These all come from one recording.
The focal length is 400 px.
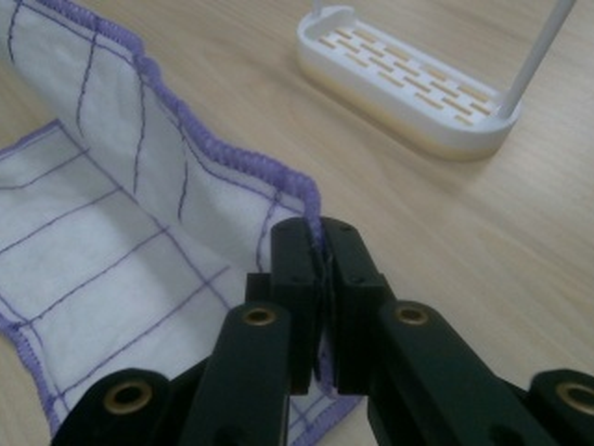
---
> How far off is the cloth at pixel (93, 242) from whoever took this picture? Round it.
about 0.22 m
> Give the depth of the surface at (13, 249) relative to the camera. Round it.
about 0.21 m
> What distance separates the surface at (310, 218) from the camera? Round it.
about 0.11 m
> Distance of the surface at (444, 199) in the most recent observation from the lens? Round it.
about 0.24 m
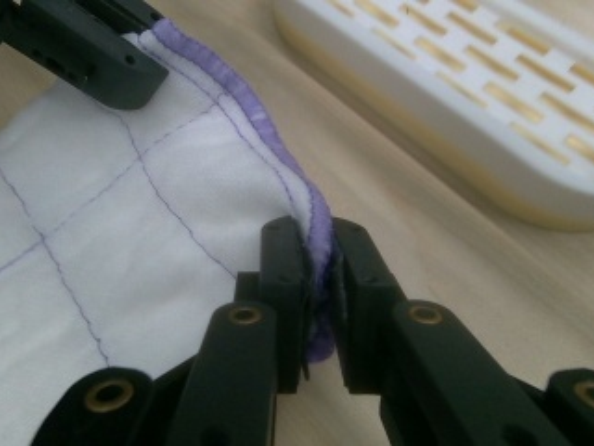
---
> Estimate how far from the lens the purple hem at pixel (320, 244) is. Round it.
about 0.09 m
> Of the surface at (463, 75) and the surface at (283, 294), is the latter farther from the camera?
no
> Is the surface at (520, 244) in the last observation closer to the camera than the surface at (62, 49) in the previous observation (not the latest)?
yes
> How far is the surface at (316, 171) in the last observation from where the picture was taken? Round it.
about 0.15 m
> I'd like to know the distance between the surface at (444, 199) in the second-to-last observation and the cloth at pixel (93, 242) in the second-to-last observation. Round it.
about 0.20 m
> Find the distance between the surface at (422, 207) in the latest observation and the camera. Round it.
about 0.14 m
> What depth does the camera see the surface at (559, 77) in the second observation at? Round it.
about 0.15 m
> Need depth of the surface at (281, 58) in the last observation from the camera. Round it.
about 0.17 m
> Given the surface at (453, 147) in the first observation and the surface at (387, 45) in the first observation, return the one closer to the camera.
the surface at (453, 147) in the first observation
